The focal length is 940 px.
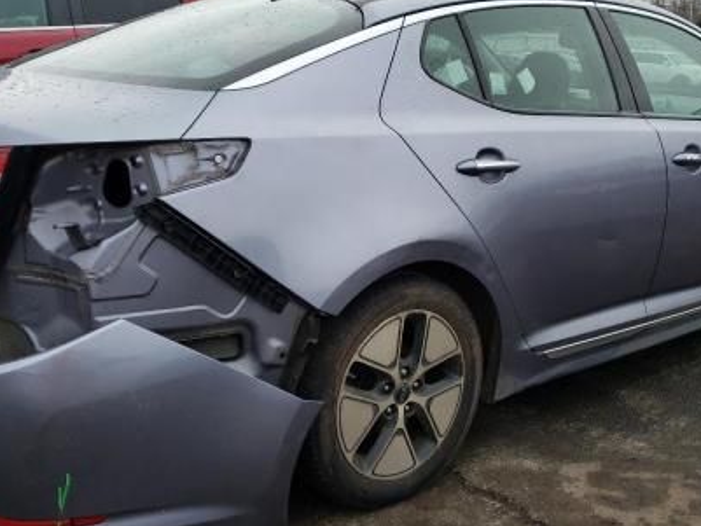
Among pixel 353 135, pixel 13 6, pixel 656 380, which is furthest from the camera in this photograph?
pixel 13 6

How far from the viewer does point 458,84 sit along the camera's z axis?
2934 millimetres

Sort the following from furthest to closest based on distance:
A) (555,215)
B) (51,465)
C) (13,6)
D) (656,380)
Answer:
(13,6) > (656,380) > (555,215) > (51,465)

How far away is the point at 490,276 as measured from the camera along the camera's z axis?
289cm

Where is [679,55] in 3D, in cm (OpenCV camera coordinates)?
(137, -86, 387)

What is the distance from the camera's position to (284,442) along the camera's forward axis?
2385mm

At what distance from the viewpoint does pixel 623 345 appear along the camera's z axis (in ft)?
11.5

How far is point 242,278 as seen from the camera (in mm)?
2318

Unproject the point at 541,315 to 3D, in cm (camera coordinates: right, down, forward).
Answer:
(64, 18, 313)

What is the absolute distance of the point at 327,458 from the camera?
260cm

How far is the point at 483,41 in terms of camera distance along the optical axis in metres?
3.08

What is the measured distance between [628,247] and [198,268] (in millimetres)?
1738

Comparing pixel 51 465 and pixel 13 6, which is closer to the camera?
pixel 51 465

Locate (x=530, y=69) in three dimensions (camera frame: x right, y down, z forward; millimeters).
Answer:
(617, -665, 3203)

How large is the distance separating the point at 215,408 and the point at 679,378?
8.19 ft

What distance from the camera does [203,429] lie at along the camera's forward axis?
226 centimetres

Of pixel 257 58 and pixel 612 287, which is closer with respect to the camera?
pixel 257 58

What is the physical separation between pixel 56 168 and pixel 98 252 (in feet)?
0.73

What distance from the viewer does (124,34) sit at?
330cm

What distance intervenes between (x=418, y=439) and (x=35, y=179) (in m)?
1.38

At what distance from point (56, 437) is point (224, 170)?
0.73 meters

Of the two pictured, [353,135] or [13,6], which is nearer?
[353,135]

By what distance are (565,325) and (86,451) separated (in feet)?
5.77
